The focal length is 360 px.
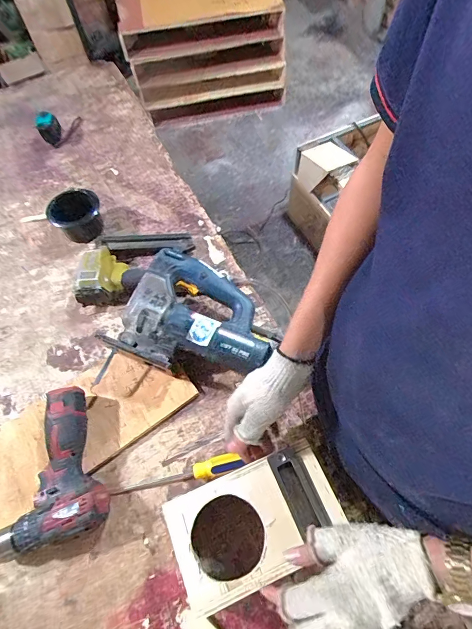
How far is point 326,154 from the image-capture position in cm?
142.8

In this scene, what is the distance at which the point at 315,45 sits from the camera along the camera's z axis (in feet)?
6.989

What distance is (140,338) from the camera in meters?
0.575

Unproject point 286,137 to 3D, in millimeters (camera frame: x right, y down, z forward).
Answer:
(269, -950, 1944)

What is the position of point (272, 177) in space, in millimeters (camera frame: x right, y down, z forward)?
(186, -699, 1856)

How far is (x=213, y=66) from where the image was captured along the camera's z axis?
1909 mm

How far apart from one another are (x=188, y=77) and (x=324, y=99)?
75.8 cm

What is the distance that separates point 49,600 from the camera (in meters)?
0.480

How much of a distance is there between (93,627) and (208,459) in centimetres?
24.5

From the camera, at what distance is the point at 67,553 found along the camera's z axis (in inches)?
19.85

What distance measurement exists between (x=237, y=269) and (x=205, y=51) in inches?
66.84

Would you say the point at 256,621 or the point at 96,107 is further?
the point at 96,107

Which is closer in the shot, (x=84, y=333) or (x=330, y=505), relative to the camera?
(x=330, y=505)

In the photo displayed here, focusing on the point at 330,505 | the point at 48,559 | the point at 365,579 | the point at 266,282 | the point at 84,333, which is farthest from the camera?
the point at 266,282

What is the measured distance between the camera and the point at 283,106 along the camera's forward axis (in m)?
1.991

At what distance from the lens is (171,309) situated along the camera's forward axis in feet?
1.921

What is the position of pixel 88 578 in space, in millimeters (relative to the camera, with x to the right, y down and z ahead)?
(-199, 357, 491)

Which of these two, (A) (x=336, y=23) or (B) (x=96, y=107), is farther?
(A) (x=336, y=23)

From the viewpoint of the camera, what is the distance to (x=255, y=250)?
1677mm

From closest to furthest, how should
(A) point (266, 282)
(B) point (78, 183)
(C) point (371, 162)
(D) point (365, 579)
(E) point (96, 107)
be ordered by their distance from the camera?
1. (D) point (365, 579)
2. (C) point (371, 162)
3. (B) point (78, 183)
4. (E) point (96, 107)
5. (A) point (266, 282)

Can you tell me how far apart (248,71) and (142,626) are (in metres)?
2.224

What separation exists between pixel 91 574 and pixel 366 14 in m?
2.844

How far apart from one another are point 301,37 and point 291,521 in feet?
8.331
